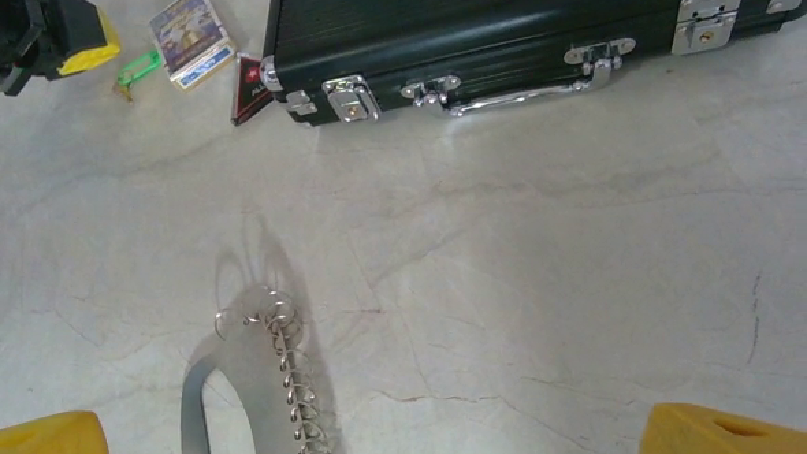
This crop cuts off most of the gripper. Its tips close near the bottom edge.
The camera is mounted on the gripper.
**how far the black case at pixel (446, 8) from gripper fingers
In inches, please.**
10.3 in

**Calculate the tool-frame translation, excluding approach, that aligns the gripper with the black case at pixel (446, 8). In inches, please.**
right 1.7 in, then up 2.1 in

